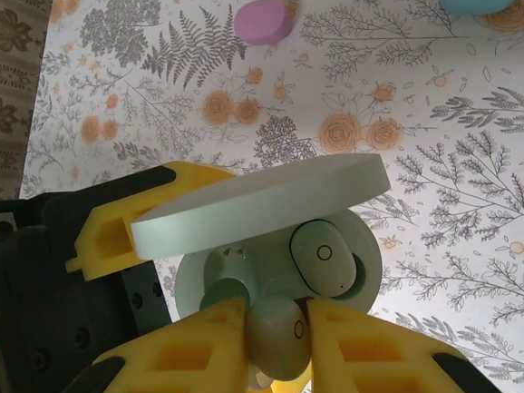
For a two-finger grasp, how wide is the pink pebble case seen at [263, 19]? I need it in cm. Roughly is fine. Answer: 6
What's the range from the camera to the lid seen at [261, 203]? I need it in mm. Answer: 63
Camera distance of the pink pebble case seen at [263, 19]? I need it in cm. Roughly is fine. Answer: 36
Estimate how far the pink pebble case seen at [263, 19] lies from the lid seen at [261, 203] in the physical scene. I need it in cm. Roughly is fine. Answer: 34
